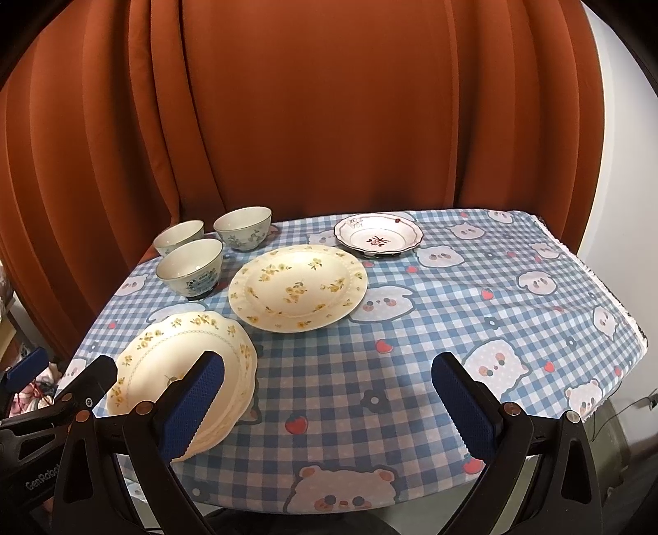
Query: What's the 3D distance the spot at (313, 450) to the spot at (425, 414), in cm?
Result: 12.0 centimetres.
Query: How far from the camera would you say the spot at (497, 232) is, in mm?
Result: 536 millimetres.
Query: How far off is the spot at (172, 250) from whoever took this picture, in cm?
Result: 43.4 centimetres.
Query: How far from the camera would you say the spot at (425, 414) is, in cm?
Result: 22.3 centimetres.
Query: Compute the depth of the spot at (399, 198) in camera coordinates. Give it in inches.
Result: 24.0 inches.
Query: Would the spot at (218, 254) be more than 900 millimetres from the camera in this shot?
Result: No.
